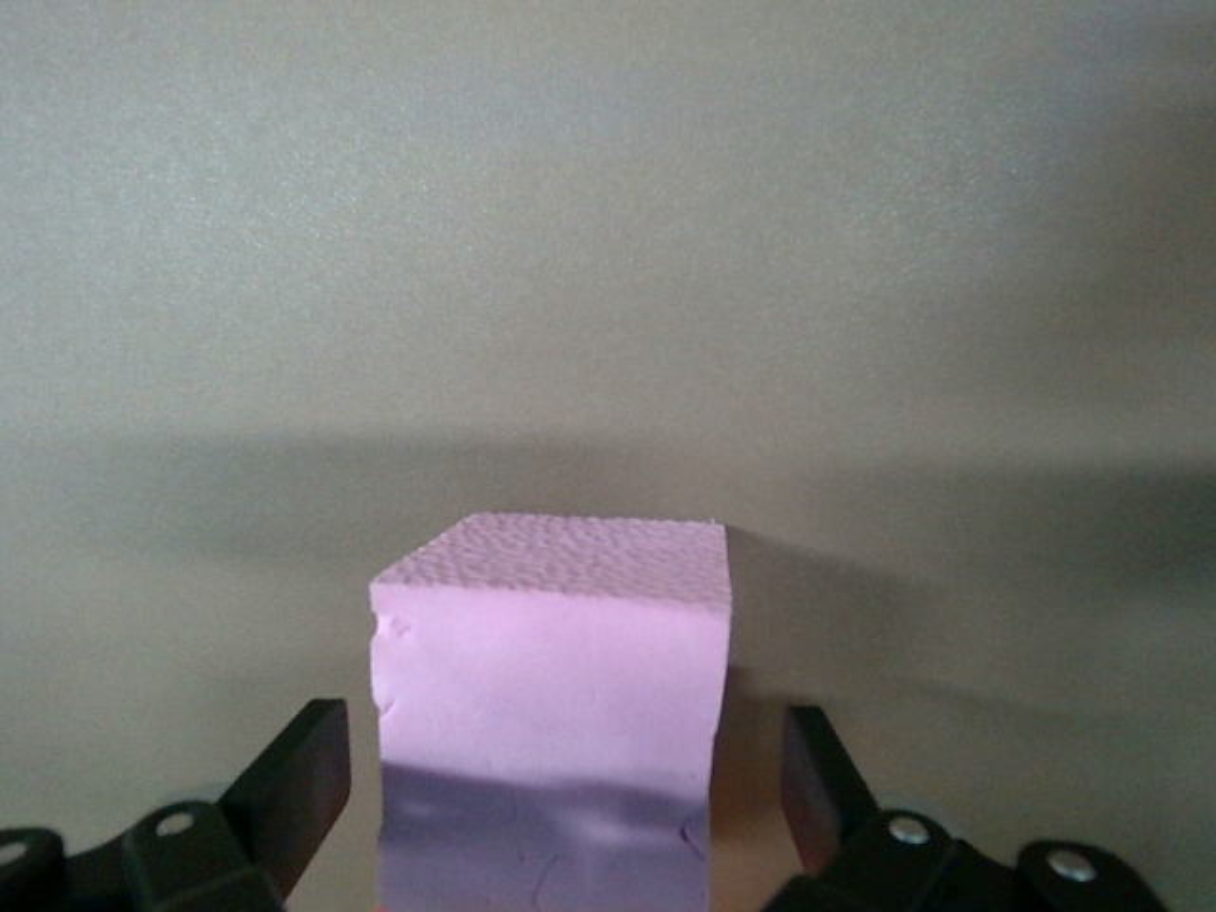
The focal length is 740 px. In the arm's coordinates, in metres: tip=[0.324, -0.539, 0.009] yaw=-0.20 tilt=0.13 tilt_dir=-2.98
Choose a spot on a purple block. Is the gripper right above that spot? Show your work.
Purple block: at (551, 646)
Where the gripper would land: (567, 743)
Gap right in the image ~ 0.005 m (measured parallel to the ground, though from here the point appears left of the landing spot)
Gap up in the image ~ 0.039 m
Image right, in the arm's axes = (cos(yaw), sin(yaw)) = (cos(-0.20), sin(-0.20)) = (0.980, -0.199)
Image up, in the arm's axes = (-sin(yaw), cos(yaw)) = (0.199, 0.980)
Move = gap right * image right + gap up * image up = 0.005 * (0.980, -0.199) + 0.039 * (0.199, 0.980) = (0.013, 0.037) m
Target = tip + move = (0.324, -0.539) + (0.013, 0.037) = (0.337, -0.502) m
Length of the move = sqrt(0.013**2 + 0.037**2) = 0.039 m
Lined up (within 0.02 m)? 0.039 >= 0.02, so no
